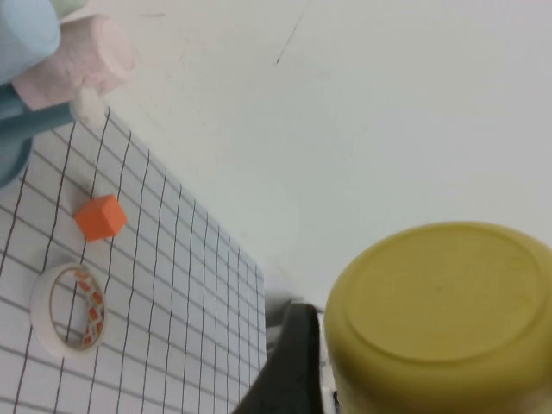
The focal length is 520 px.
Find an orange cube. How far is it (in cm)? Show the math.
Pixel: (100, 219)
Edges: (81, 229), (121, 207)
Size in the image = √((121 − 81)² + (229 − 207)²) = 46 px
Actual size ≈ 4.7 cm
Depth = focal length × actual size / size in the image = 520 × 4.7 / 46 = 53.1 cm
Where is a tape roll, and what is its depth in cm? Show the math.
Pixel: (50, 340)
Edges: (68, 263), (68, 356)
Size in the image = 356 − 263 = 93 px
Actual size ≈ 8.8 cm
Depth = focal length × actual size / size in the image = 520 × 8.8 / 93 = 49.2 cm
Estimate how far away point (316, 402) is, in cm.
9.3
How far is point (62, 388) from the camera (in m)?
0.49
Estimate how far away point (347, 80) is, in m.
0.65
